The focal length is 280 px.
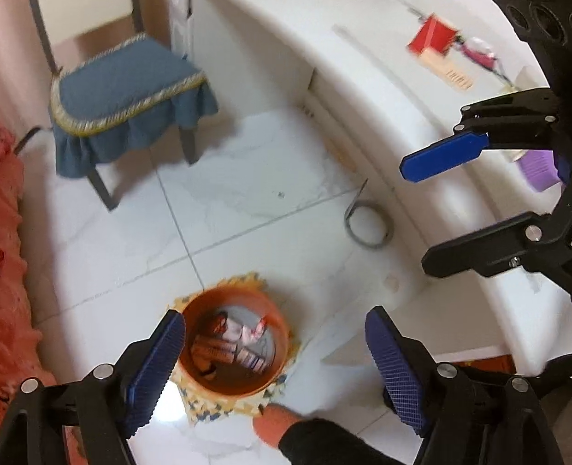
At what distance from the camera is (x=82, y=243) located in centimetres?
80.3

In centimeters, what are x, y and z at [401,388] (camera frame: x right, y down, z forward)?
(3.7, 4.9, 7.5)

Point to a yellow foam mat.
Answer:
(248, 281)

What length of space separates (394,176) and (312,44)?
0.80m

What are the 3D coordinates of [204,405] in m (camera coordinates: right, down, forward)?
(-0.221, 0.477, 0.655)

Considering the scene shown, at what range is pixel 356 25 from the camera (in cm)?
36.1

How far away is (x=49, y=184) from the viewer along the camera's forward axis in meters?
0.86

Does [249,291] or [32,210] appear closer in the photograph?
[249,291]

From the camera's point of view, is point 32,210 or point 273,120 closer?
point 32,210

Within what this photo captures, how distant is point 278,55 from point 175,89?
49.0 centimetres

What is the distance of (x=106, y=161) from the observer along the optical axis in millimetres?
673

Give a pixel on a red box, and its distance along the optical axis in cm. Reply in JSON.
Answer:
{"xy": [433, 36], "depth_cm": 30.8}

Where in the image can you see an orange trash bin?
(276,319)

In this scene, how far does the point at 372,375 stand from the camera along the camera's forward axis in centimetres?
80.5

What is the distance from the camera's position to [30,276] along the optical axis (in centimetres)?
69.5

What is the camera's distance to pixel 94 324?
70.3 centimetres

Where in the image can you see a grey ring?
(368, 223)

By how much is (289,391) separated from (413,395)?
79.6cm

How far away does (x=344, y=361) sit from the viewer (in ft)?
2.07

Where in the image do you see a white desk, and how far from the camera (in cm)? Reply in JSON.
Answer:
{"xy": [359, 66], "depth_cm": 28.7}

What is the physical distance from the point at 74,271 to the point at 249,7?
91.7cm

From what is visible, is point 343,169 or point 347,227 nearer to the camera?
point 347,227

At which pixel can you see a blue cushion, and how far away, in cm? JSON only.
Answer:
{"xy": [124, 89], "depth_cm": 60.5}
